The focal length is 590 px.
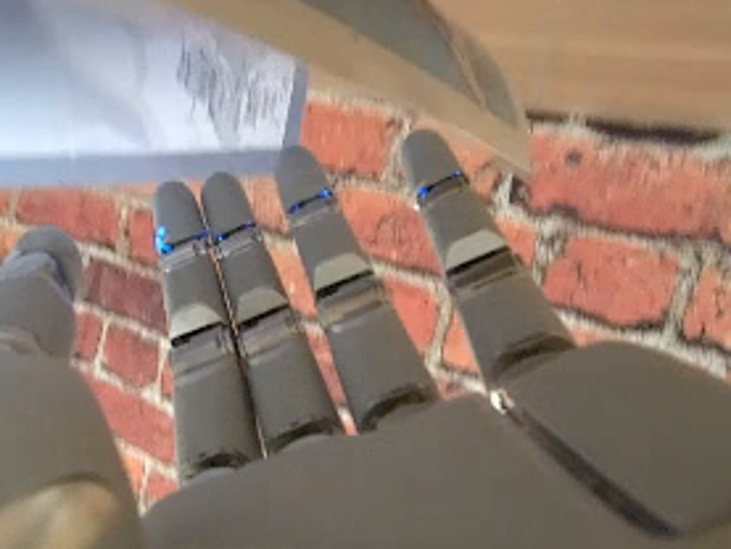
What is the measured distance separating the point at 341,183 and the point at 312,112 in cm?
7.1

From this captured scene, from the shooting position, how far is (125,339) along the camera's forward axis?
651 mm

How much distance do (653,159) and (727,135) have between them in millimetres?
43

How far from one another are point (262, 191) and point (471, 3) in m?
0.325

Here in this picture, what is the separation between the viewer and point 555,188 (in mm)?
528

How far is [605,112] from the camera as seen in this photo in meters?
0.494

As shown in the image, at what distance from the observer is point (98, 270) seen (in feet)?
2.170

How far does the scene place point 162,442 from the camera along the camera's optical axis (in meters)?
0.640

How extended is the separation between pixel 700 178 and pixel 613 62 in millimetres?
170

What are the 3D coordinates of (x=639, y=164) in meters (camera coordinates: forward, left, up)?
(0.512, -0.195, 0.074)

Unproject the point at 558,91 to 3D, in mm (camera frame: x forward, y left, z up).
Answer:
(455, -124, 115)

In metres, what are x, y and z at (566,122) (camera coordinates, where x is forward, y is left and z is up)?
(0.525, -0.148, 0.109)

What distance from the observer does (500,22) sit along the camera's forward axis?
0.336 m

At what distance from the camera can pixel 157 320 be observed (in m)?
0.636

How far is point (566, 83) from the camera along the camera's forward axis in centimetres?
43.2

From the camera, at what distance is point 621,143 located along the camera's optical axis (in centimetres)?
51.6
